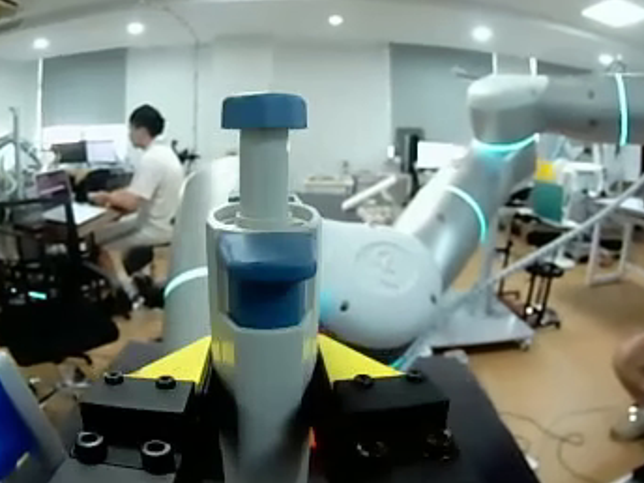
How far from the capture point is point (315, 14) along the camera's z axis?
3.762 m

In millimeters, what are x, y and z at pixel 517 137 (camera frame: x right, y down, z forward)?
(288, -138, 513)

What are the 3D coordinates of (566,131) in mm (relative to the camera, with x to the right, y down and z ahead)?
(362, -142, 485)

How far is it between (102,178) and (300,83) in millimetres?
2785

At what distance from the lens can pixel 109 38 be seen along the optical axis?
4.092 meters

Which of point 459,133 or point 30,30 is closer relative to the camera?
point 30,30

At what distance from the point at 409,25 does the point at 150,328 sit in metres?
4.103

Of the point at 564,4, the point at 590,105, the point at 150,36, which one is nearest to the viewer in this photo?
the point at 590,105

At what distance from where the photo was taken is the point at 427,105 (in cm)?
517.6

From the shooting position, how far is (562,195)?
7.312 ft

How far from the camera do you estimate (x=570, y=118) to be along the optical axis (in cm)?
46.3

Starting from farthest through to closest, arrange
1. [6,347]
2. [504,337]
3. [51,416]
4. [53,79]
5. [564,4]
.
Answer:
[53,79]
[564,4]
[504,337]
[51,416]
[6,347]

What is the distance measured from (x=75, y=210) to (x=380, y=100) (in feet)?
13.870

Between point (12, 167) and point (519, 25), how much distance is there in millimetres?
5142

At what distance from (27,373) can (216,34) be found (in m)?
4.462

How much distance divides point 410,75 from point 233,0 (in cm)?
276.4

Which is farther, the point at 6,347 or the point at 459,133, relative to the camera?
the point at 459,133

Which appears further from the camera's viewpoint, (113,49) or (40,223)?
(113,49)

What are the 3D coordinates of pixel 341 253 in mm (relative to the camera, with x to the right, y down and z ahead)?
(15, 9, 297)

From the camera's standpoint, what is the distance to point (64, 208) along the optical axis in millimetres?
1436

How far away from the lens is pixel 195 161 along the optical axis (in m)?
4.652

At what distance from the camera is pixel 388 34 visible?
4.553m

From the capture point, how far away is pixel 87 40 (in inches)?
156.53
